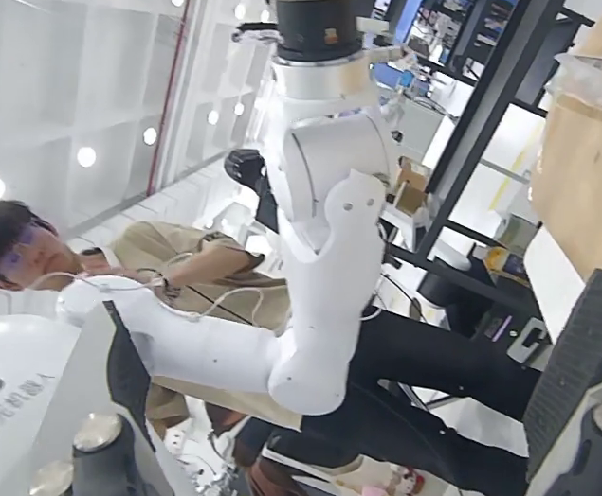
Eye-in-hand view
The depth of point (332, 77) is 32.1 cm.
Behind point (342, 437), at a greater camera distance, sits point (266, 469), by 33.5 cm.
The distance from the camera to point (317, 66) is 31.6 cm.
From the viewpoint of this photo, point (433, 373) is 107.1 cm away.
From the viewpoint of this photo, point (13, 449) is 37.4 cm away.
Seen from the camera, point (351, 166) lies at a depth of 35.7 cm.
